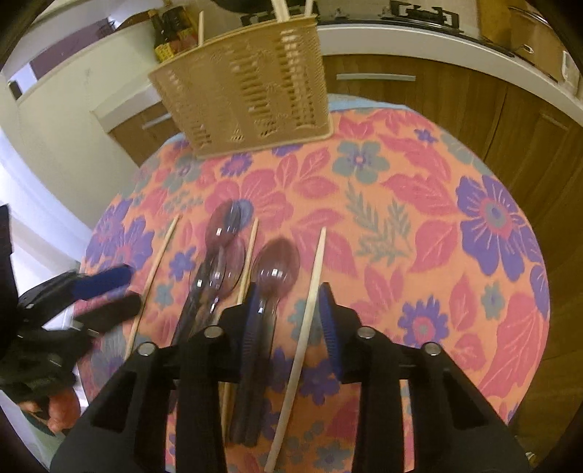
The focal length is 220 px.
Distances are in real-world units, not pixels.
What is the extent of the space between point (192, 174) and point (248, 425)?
28.0cm

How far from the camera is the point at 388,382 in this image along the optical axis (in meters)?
0.05

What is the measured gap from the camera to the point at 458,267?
0.14 metres

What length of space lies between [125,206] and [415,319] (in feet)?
1.27

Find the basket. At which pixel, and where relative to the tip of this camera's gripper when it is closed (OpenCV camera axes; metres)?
[244, 84], offset (-0.046, -0.186, 0.050)

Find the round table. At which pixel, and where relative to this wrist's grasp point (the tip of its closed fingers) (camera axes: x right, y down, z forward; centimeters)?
(473,226), offset (16.1, -4.6, 2.0)

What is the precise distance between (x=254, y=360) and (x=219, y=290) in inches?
2.45

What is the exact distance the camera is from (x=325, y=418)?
0.11m

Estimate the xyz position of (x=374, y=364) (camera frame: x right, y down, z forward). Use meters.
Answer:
(0.027, 0.042, 0.061)

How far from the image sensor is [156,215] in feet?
0.79

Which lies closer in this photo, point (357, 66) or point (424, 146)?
point (424, 146)

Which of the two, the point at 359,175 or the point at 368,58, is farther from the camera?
the point at 368,58

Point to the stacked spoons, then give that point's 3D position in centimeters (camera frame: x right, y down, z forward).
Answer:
[218,262], at (-6.1, 2.2, 18.3)

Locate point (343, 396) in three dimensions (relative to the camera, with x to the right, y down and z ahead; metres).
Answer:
(0.035, 0.105, 0.116)

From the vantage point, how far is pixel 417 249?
0.506 feet

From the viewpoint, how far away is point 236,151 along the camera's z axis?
10.30 inches

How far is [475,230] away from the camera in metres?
0.15

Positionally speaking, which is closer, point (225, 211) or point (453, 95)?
point (225, 211)

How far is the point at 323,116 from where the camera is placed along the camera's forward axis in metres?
0.22

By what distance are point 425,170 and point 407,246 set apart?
9.2 centimetres
